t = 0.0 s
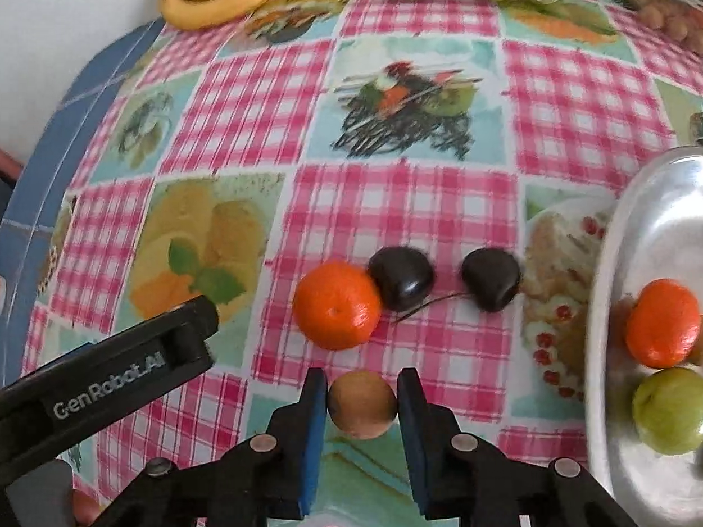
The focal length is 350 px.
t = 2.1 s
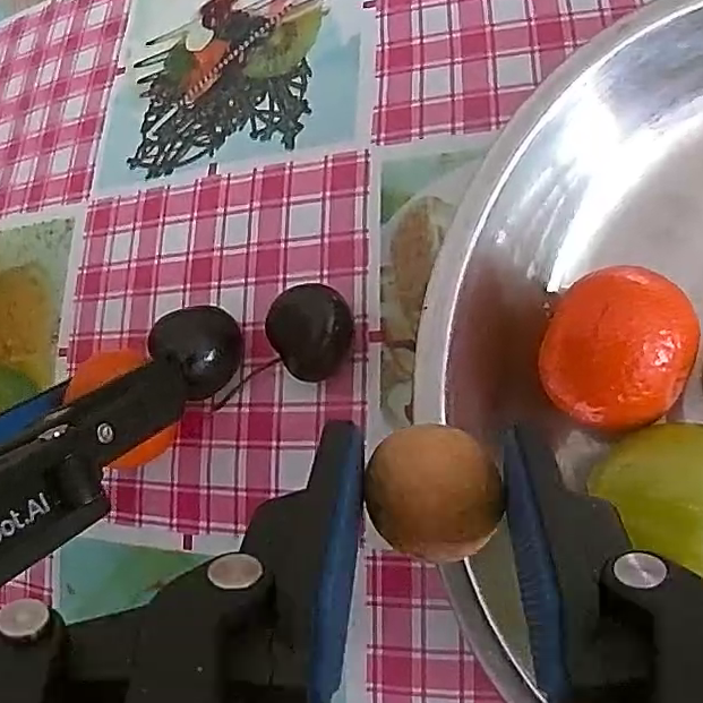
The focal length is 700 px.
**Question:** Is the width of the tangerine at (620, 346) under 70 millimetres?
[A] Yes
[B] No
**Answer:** A

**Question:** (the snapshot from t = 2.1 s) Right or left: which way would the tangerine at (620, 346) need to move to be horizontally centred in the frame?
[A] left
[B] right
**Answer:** A

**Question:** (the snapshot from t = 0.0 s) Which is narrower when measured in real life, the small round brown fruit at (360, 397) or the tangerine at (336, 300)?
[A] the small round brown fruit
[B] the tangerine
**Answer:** A

